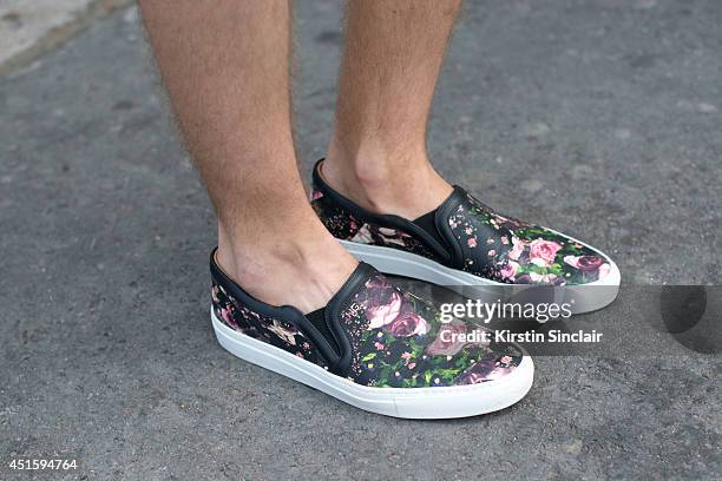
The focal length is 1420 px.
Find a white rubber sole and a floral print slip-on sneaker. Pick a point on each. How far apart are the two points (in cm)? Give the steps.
White rubber sole: at (384, 396), depth: about 118.4 cm
Floral print slip-on sneaker: at (375, 348), depth: about 118.8 cm
Gap in the image plane: about 4.0 cm
Depth gap = 118.8 - 118.4 = 0.4 cm
Distance = sqrt(gap in the image plane^2 + depth gap^2) = sqrt(4.0^2 + 0.4^2) = 4.0 cm
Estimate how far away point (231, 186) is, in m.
1.15
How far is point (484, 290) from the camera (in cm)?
129.5
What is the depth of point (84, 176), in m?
1.57
